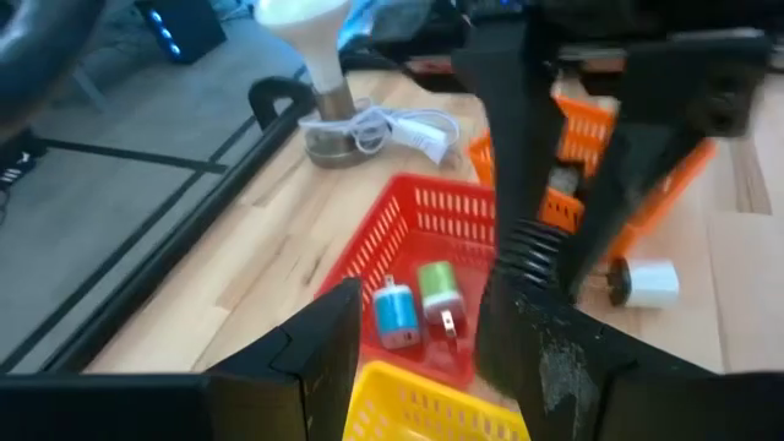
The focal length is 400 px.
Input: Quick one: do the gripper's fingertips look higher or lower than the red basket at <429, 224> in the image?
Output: lower
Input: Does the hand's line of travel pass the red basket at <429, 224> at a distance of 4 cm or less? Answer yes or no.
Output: no
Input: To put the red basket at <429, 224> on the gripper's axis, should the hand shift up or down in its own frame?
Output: down
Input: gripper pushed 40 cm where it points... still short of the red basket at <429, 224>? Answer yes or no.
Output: no
